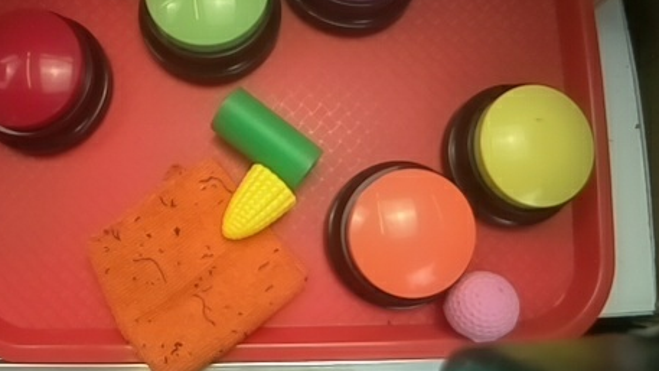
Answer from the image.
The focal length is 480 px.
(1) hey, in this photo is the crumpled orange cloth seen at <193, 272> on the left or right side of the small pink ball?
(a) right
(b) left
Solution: (b)
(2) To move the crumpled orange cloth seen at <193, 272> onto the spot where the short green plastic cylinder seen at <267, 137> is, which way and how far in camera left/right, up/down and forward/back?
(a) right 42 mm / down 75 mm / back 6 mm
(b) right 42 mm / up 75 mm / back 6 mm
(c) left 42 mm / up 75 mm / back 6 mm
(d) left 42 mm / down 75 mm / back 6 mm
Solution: (b)
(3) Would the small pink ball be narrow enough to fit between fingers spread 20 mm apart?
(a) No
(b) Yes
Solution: (a)
